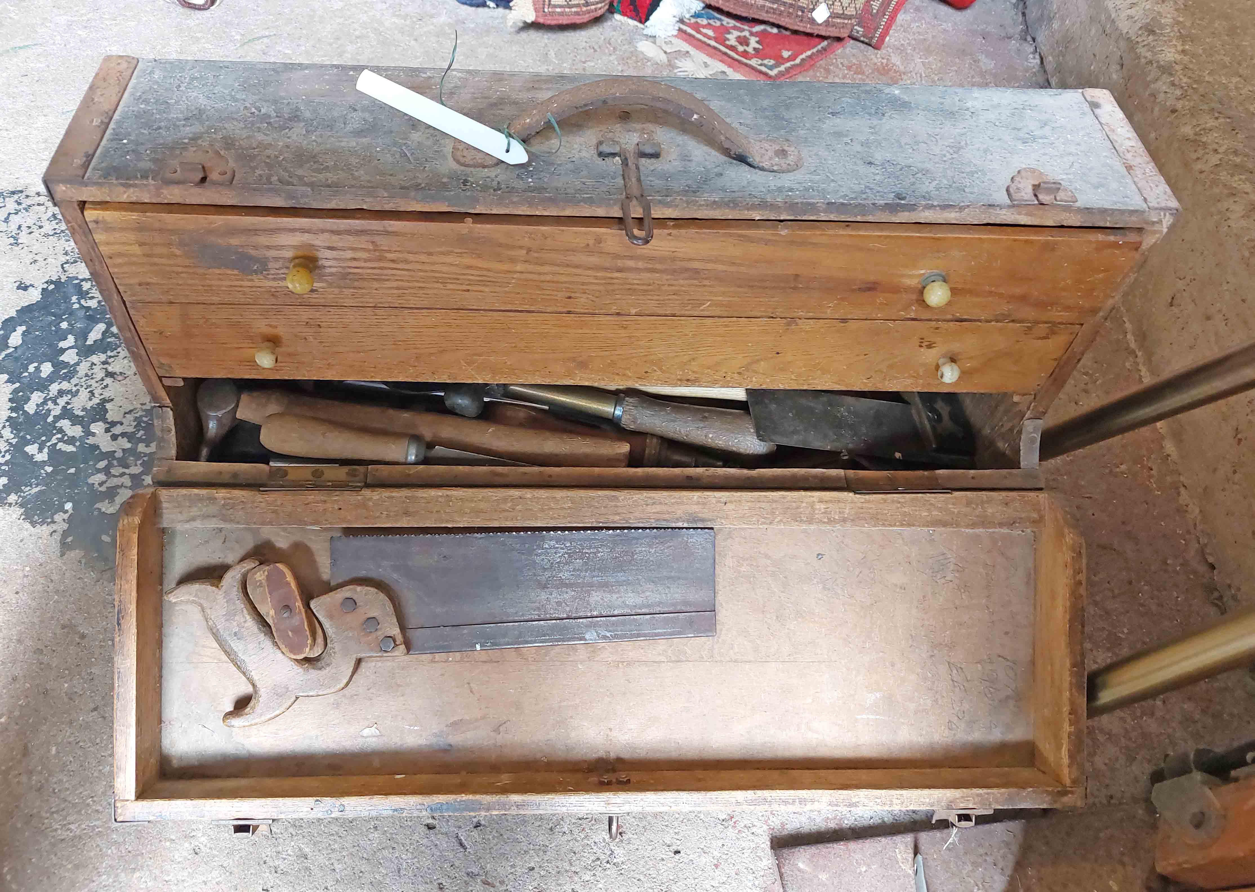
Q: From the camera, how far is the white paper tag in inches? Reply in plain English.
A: 29.7 in.
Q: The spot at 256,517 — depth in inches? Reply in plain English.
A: The depth is 33.7 in.
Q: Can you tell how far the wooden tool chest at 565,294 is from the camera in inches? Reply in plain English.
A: Depth: 30.9 in.
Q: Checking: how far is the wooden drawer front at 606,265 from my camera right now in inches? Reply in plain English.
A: About 30.0 in from the camera.
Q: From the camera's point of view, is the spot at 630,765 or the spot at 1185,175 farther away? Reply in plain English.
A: The spot at 1185,175, it's more distant.
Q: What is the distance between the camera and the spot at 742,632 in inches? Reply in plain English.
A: Around 35.5 in.
